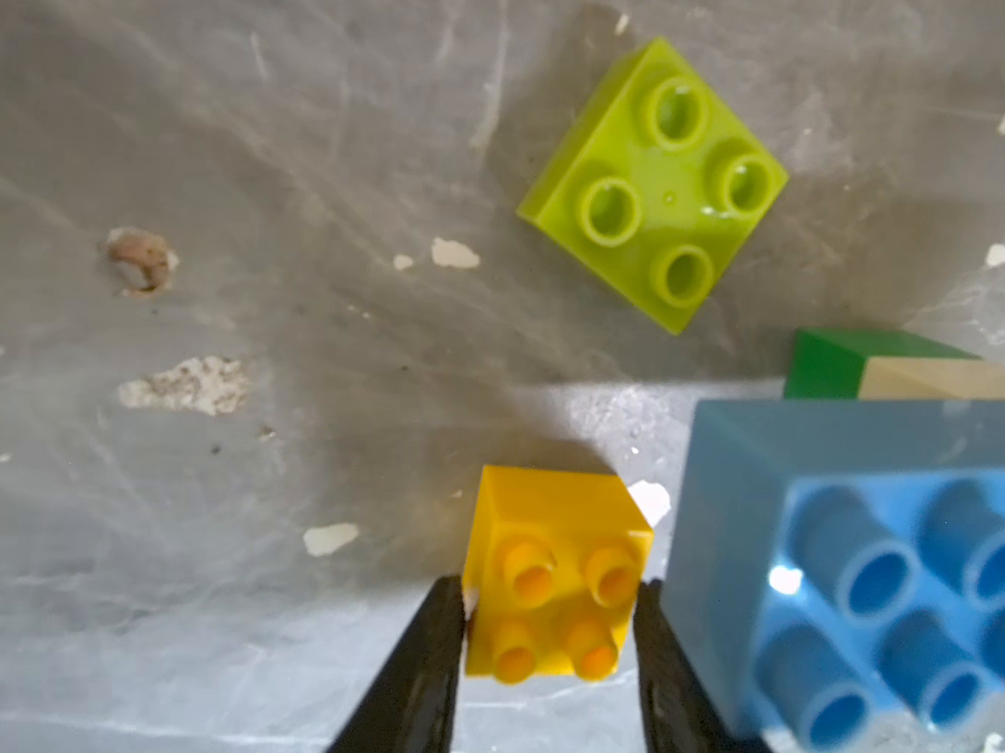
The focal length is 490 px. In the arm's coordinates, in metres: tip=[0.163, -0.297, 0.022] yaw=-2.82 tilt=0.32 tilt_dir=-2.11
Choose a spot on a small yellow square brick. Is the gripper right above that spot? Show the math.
Small yellow square brick: pixel (557, 511)
Where the gripper would land: (541, 610)
Offset right in the picture ≈ 0.003 m
Offset up in the picture ≈ 0.020 m
Picture right, in the arm's axes = (cos(yaw), sin(yaw)) = (cos(-2.82), sin(-2.82)) = (-0.949, -0.316)
Picture up, in the arm's axes = (-sin(yaw), cos(yaw)) = (0.316, -0.949)
Move = offset right × picture right + offset up × picture up = 0.003 × (-0.949, -0.316) + 0.020 × (0.316, -0.949) = (0.003, -0.020) m
New position = tip + move = (0.163, -0.297) + (0.003, -0.020) = (0.166, -0.317) m
Distance to move = √(0.003² + (-0.020)²) = 0.02022 m
Lined up (within 0.02 m)? 0.02022 ≥ 0.02, so no
